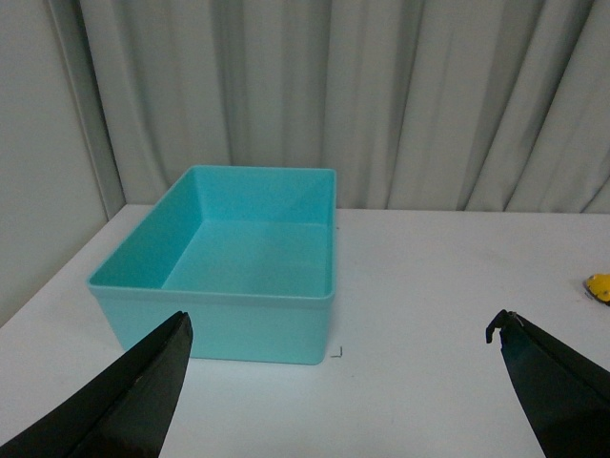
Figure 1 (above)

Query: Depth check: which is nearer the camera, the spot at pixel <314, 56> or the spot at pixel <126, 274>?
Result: spot at pixel <126, 274>
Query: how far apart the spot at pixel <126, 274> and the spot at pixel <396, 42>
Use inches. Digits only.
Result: 18.7
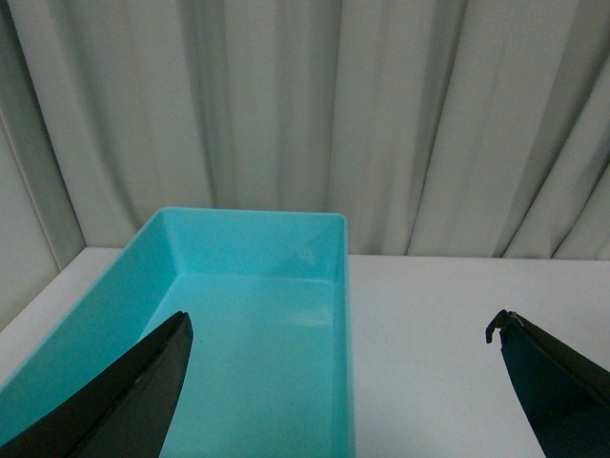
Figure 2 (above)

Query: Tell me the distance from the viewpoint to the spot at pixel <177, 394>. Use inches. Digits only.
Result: 3.6
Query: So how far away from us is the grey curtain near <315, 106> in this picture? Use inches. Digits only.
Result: 18.3
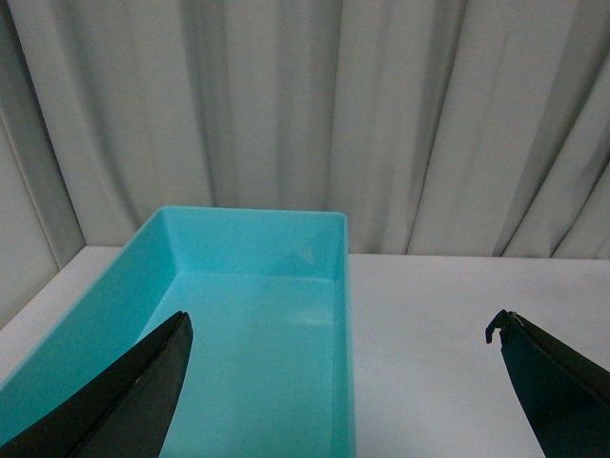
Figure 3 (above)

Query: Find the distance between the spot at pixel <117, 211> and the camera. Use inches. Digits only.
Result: 21.7
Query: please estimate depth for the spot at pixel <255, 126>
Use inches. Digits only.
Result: 18.5
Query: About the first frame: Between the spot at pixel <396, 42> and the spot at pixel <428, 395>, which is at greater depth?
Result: spot at pixel <396, 42>
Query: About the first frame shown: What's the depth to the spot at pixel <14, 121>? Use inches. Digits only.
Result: 18.2
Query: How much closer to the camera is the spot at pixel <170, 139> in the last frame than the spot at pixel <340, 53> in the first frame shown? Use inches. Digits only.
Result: 2.8
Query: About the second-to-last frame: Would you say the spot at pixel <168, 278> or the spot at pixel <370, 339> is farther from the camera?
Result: spot at pixel <168, 278>
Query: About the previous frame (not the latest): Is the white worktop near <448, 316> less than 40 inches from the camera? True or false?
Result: True
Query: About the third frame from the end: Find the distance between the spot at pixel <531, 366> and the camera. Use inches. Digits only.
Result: 3.4
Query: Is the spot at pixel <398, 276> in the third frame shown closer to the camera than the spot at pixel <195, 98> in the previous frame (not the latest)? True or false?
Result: False
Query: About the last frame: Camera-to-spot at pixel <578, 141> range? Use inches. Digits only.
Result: 18.2
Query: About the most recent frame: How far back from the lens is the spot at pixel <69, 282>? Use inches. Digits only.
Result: 20.6
